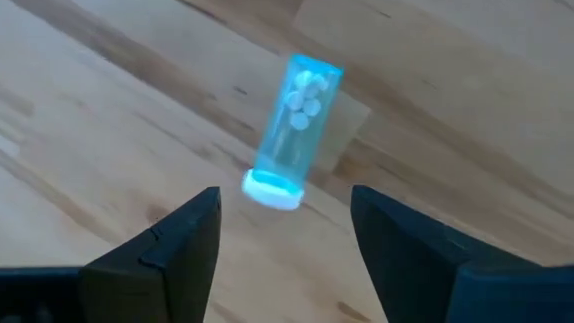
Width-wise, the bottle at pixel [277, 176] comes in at 2.5 centimeters.
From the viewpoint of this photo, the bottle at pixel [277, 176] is 14.7 centimeters away.
